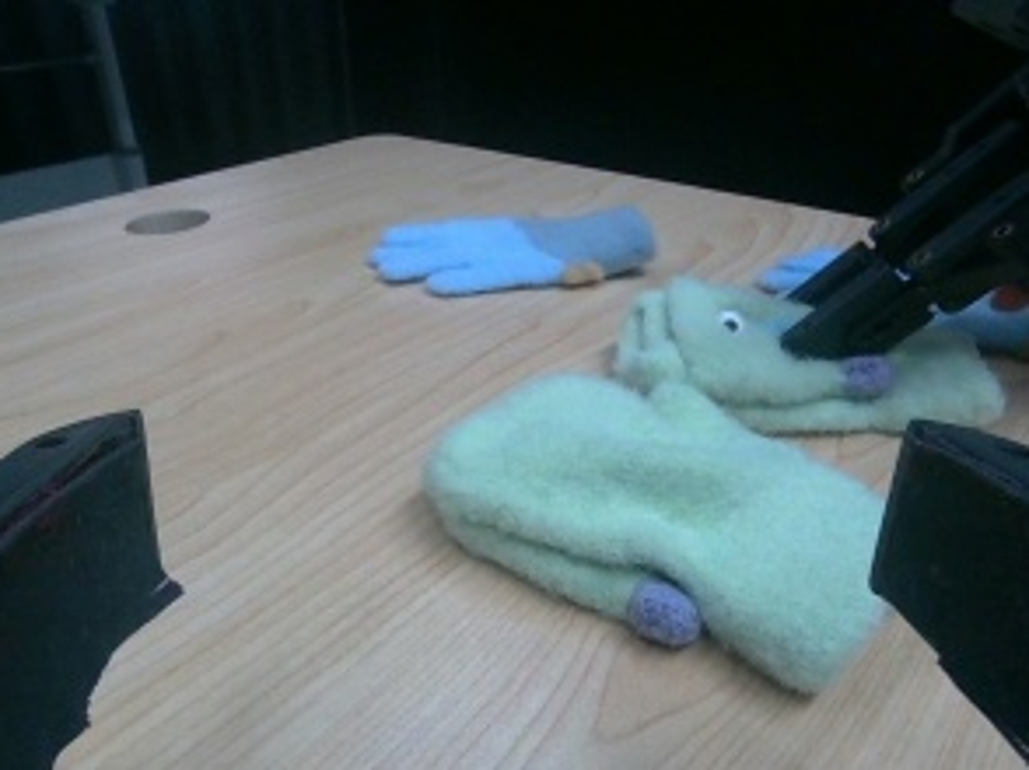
* **length (the fluffy pale green sock at [607, 488]):** 0.103 m
* **nearest to cam (the fluffy pale green sock at [607, 488]|the blue glove at [474, 253]):** the fluffy pale green sock
